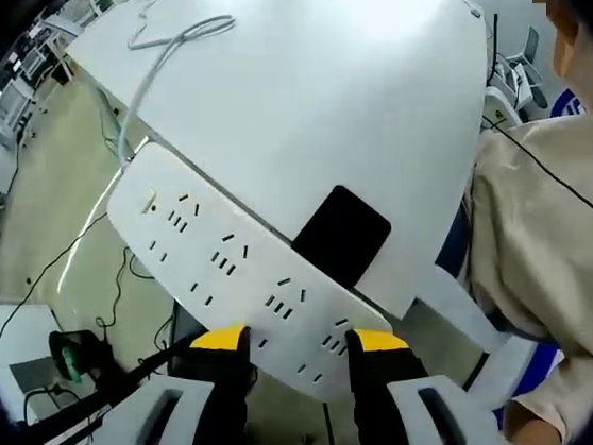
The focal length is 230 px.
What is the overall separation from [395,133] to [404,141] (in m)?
0.01

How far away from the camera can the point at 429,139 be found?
166mm

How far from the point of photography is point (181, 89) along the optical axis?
16.6cm

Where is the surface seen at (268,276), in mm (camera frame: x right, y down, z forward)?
(-16, 31, 125)

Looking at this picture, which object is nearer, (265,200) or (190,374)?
(190,374)

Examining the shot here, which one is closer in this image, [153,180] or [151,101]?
[153,180]

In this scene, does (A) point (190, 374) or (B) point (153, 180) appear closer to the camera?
(A) point (190, 374)

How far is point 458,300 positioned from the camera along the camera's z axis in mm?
231

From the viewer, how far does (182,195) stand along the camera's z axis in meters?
0.13

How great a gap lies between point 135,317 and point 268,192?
3.598 feet

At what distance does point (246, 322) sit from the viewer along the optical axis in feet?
0.40

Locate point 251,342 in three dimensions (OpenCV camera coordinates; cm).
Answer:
(-2.7, 7.2, 11.8)

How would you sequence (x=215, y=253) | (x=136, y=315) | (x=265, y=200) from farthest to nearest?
(x=136, y=315), (x=265, y=200), (x=215, y=253)

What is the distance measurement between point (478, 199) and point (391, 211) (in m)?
0.28

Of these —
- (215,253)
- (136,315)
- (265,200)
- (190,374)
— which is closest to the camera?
(190,374)

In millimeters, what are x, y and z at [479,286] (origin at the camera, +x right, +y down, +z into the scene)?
(303, 104, 264)

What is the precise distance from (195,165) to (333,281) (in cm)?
12.7

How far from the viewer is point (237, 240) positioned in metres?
0.13

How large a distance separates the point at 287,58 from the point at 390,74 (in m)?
0.11

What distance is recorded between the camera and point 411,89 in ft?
0.59

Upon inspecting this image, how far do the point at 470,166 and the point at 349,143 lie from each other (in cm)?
13.1

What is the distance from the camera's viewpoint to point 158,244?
127 millimetres

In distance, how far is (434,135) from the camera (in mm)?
168
